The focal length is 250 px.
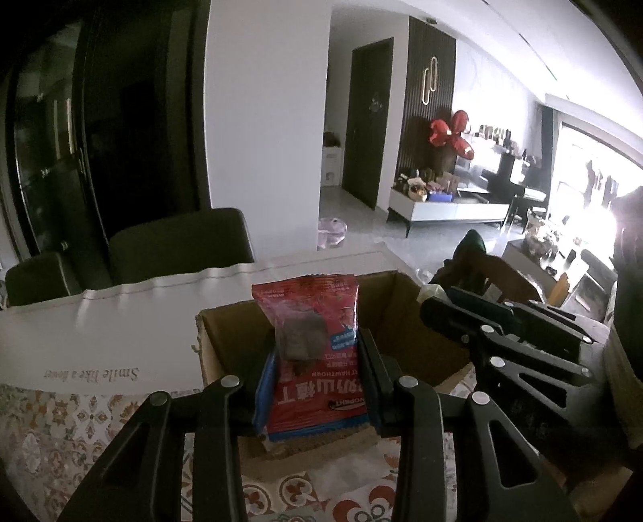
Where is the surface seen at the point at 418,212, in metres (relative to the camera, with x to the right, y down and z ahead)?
(0.933, -0.567, 2.127)

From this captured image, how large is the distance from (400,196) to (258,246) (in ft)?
4.994

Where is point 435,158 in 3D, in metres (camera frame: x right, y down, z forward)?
(1.253, -1.230, 2.224)

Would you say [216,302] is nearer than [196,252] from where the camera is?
Yes

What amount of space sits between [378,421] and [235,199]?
1.281m

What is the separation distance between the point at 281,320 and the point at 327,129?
3.978 meters

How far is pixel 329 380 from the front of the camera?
0.094m

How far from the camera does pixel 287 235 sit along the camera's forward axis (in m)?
1.434

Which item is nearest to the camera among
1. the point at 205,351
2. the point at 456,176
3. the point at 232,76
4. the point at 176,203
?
the point at 205,351

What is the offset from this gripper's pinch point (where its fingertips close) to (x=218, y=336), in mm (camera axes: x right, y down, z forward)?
(-102, 30, 103)

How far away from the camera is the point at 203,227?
1.714 feet

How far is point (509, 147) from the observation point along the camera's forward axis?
2.406m

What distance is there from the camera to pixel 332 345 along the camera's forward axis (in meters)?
0.101

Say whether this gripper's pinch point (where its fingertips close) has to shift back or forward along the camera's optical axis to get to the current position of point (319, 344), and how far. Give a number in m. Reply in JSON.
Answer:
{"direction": "back", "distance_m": 0.030}

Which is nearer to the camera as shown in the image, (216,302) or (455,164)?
(216,302)

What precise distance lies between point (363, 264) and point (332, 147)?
3.083 metres

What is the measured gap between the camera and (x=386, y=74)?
1946mm

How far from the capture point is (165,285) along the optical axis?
0.465 m

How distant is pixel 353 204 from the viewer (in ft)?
9.662

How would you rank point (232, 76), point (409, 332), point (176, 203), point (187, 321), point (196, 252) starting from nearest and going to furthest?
1. point (409, 332)
2. point (187, 321)
3. point (196, 252)
4. point (232, 76)
5. point (176, 203)

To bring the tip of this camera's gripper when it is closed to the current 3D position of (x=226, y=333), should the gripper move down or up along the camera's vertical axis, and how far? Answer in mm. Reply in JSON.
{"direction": "down", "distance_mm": 28}

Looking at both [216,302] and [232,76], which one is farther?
[232,76]

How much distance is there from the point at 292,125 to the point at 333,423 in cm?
126.2

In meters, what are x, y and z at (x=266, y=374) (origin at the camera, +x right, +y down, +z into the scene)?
(-0.018, 0.036, 0.082)

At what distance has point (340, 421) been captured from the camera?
9.0 cm

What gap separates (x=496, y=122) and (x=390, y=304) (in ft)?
11.755

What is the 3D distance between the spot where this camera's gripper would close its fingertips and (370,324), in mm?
210
